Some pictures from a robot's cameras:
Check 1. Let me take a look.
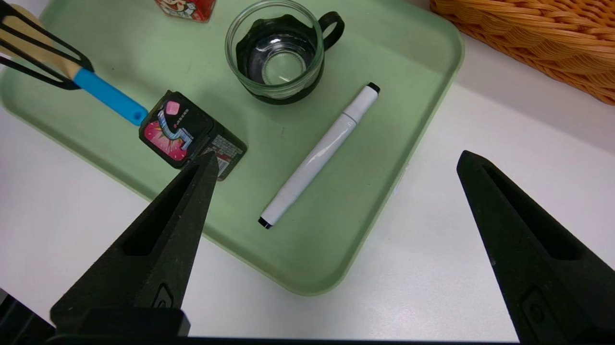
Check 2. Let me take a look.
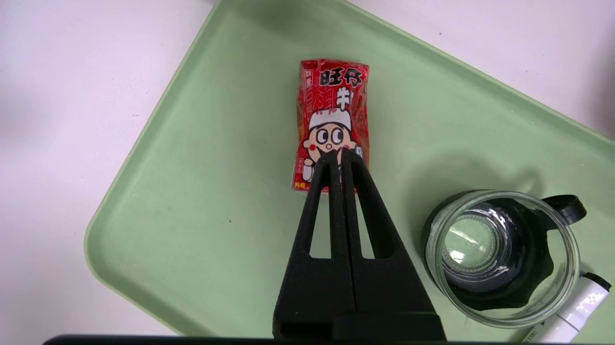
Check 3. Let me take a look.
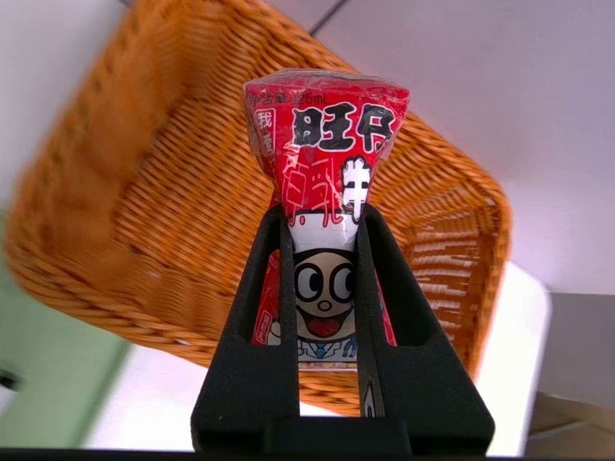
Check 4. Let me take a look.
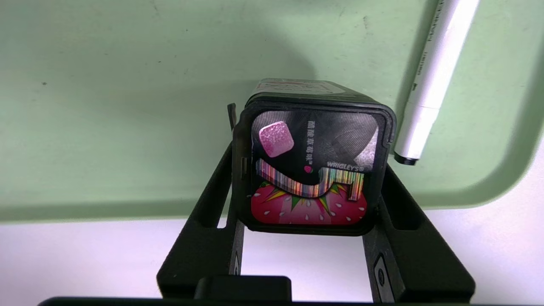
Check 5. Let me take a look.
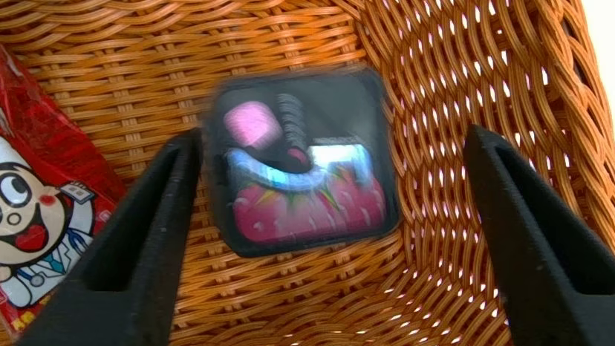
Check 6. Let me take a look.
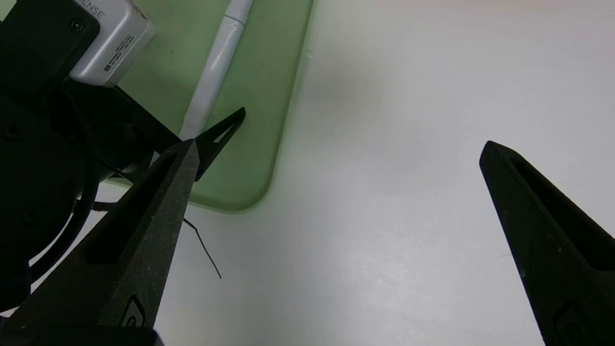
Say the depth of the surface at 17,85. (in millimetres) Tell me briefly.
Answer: About 158 mm.
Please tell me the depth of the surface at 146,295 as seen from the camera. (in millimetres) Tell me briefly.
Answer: The depth is 82 mm.
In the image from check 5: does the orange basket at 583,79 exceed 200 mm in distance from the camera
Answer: no
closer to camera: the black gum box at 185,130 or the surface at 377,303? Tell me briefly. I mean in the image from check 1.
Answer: Going with the black gum box at 185,130.
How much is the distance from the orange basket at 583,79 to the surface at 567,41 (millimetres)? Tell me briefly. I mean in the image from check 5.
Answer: roughly 12 mm
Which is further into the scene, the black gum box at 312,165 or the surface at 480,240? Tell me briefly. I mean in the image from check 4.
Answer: That would be the surface at 480,240.
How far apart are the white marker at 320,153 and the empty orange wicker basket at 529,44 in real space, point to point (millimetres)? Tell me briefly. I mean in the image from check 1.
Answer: About 185 mm.
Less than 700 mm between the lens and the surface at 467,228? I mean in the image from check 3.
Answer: yes
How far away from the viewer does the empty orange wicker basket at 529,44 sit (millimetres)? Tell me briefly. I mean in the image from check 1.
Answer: Roughly 241 mm.
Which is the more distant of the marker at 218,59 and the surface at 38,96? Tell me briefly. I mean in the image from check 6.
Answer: The more distant is the marker at 218,59.
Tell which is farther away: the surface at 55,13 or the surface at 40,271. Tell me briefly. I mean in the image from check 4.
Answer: The farther one is the surface at 40,271.
